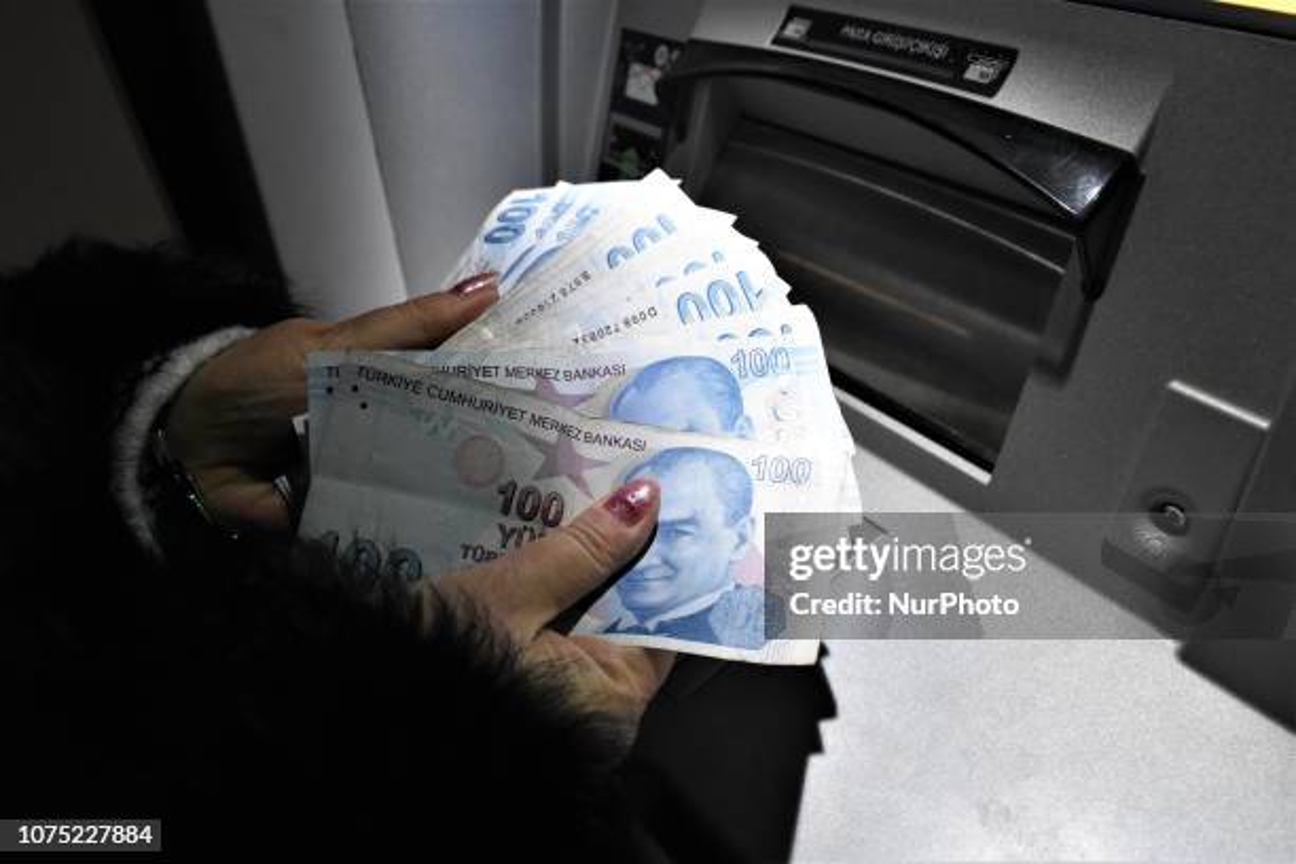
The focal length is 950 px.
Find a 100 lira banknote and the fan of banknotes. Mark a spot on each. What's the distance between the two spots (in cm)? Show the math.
100 lira banknote: at (547, 473), depth ≈ 27.6 cm
Fan of banknotes: at (594, 414), depth ≈ 29.9 cm
Offset across the image ≈ 2.2 cm
Depth offset = 29.9 - 27.6 = 2.3 cm
Straight-line distance = sqrt(offset across the image^2 + depth offset^2) = sqrt(2.2^2 + 2.3^2) = 3.2 cm
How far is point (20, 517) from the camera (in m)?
0.225
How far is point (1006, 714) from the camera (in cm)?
26.1
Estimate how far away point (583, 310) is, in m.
0.316
